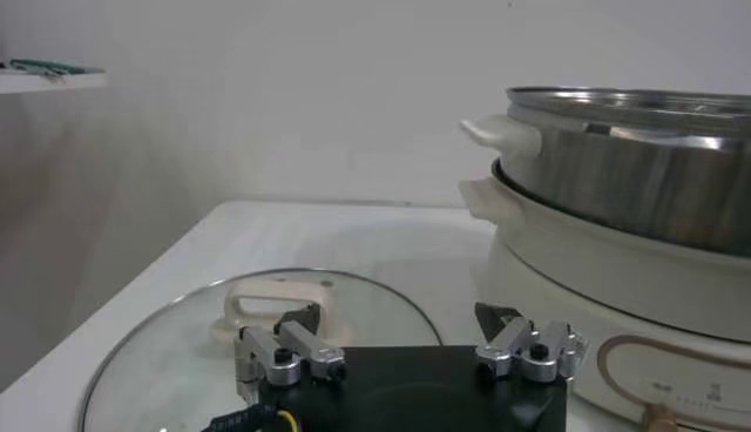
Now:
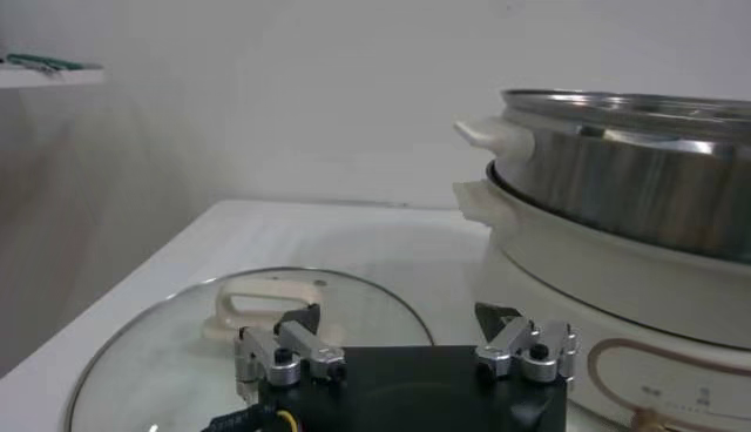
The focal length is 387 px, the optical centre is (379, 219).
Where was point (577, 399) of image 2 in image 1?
[587, 396]
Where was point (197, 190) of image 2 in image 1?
[200, 192]
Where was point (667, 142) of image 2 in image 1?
[674, 138]
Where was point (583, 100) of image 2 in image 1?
[589, 97]
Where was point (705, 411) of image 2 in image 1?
[716, 406]
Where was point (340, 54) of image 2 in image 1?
[342, 54]
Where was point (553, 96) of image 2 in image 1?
[558, 94]
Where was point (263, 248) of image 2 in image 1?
[268, 249]
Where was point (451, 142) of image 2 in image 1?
[453, 140]
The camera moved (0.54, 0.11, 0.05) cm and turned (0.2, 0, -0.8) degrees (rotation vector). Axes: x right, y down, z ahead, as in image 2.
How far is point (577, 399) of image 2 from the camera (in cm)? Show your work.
In image 1: (587, 396)
Lens distortion: small
Corrected for the turn = (587, 396) rotated by (-0.2, 0, 0.8) degrees = (585, 401)
Disparity in x = 585 - 577 = 8 px, too small to triangulate
Estimated depth: about 28.1 cm
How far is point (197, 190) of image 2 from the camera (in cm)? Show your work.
In image 1: (200, 192)
Lens distortion: small
Corrected for the turn = (200, 192) rotated by (-0.2, 0, 0.8) degrees = (200, 191)
Disparity in x = 200 - 197 = 3 px, too small to triangulate
Estimated depth: about 68.0 cm
